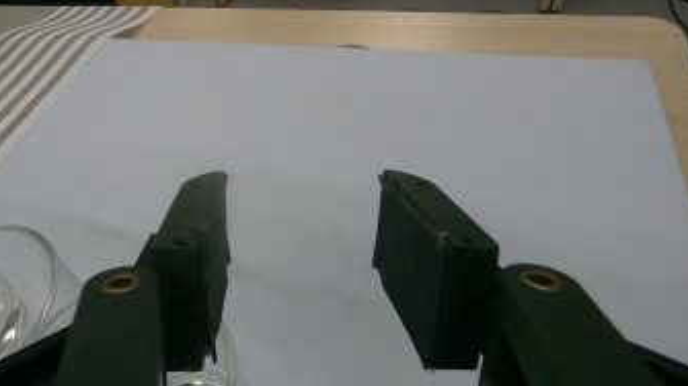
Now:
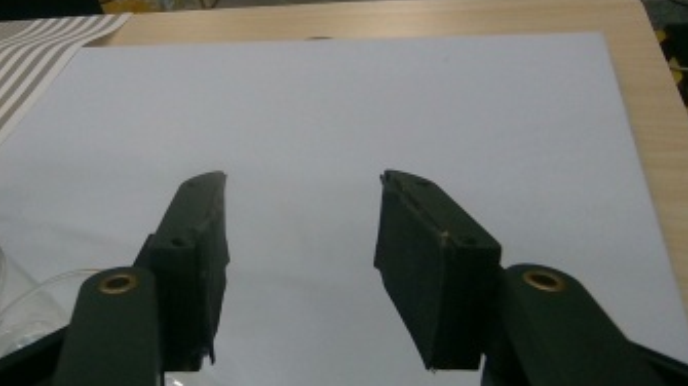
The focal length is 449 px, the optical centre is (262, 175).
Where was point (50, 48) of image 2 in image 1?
[78, 36]
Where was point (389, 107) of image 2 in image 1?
[428, 122]
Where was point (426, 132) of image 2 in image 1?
[467, 150]
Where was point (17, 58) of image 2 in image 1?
[43, 45]
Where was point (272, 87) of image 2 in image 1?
[307, 93]
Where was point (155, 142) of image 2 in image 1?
[187, 141]
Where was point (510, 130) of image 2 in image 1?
[553, 154]
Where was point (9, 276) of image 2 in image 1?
[59, 274]
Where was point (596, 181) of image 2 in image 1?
[643, 213]
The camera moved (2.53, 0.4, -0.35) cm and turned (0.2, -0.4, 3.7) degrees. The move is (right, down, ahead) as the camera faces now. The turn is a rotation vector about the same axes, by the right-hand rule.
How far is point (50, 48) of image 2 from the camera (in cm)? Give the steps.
Match in image 1: (78, 36)
Lens distortion: small
Corrected for the turn = (78, 36) rotated by (-0.2, 0.4, -3.7) degrees = (73, 50)
Parallax in x = 73 − 50 = 23 px
Pixels from centre = 73 − 262 = -189 px
Depth = (focal length × move right − pixels from centre × move ahead) ÷ parallax = (449 × 2.53 − (-189) × (-0.35)) ÷ 23 = (1135.97 − 66.15) ÷ 23 = 1069.82 ÷ 23 = 46.5 cm
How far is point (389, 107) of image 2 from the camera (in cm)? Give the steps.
Match in image 1: (428, 122)
Lens distortion: small
Corrected for the turn = (428, 122) rotated by (-0.2, 0.4, -3.7) degrees = (428, 113)
Parallax in x = 428 − 389 = 39 px
Pixels from centre = 428 − 262 = 166 px
Depth = (focal length × move right − pixels from centre × move ahead) ÷ parallax = (449 × 2.53 − 166 × (-0.35)) ÷ 39 = (1135.97 − (-58.1)) ÷ 39 = 1194.07 ÷ 39 = 30.6 cm
